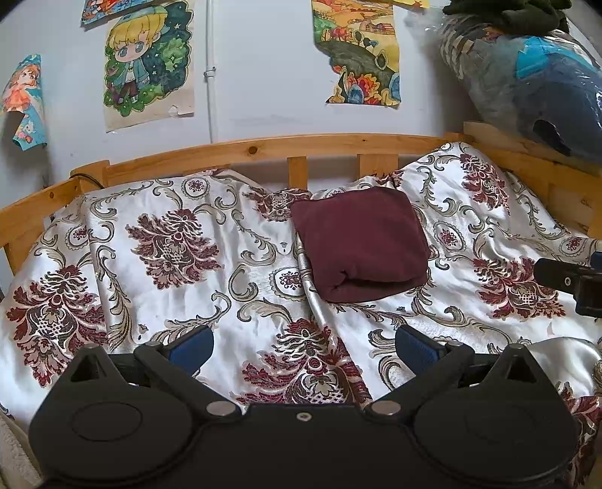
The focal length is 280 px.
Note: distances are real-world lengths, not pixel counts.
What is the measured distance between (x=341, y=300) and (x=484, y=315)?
210mm

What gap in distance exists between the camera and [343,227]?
45.9cm

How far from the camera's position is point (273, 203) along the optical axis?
63.5 cm

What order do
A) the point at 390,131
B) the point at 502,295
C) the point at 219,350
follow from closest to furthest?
the point at 219,350
the point at 502,295
the point at 390,131

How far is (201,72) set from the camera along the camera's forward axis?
57.5 cm

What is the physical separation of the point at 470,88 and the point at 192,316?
85.8 cm

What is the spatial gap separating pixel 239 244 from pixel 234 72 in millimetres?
477

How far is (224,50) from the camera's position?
56.4 centimetres

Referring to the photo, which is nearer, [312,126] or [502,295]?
[502,295]

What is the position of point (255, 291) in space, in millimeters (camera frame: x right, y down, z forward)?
(-70, 44, 402)

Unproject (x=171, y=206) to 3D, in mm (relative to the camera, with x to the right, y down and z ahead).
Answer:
(-253, -103, 491)

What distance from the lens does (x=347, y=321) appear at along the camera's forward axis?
352 millimetres

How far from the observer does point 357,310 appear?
1.227 ft

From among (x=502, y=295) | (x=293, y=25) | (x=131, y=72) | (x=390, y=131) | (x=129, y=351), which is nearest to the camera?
(x=129, y=351)

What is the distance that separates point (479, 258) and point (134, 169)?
778 millimetres

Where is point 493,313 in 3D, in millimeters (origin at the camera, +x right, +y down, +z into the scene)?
(272, 76, 337)

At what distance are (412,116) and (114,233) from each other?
84.0 centimetres

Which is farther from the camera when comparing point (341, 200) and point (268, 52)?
point (268, 52)

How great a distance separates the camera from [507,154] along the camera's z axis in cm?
58.8

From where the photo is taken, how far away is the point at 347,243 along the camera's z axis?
1.343ft

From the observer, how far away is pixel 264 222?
590 mm

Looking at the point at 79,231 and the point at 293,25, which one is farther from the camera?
the point at 293,25

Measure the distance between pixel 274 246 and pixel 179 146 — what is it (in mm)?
406
